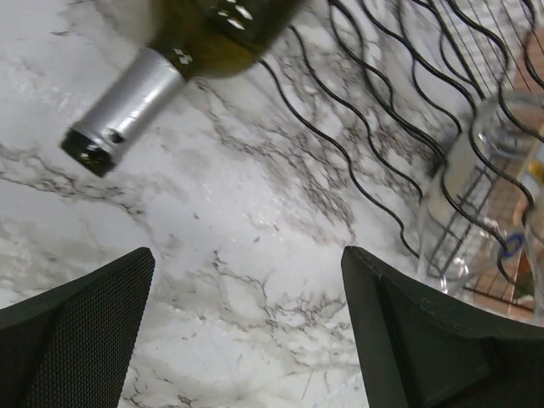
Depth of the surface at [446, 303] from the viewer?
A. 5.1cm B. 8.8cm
B
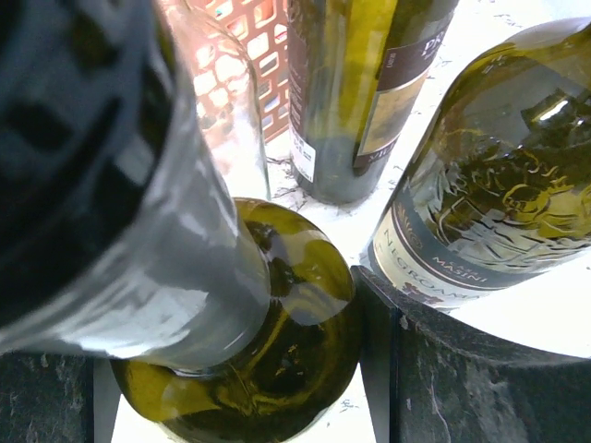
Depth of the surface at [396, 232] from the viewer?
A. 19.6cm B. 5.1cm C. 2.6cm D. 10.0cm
A
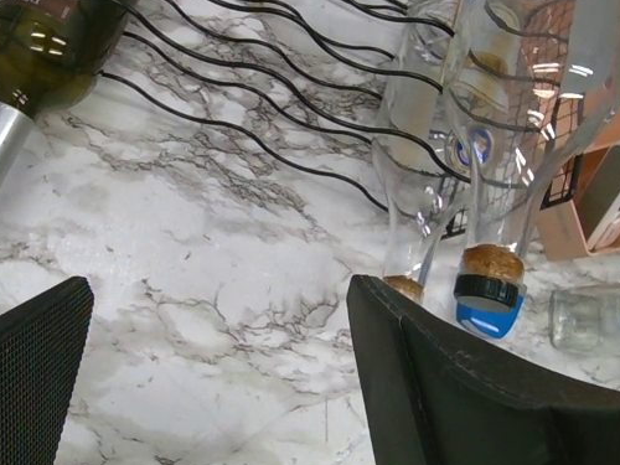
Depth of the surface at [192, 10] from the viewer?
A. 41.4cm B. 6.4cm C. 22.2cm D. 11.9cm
A
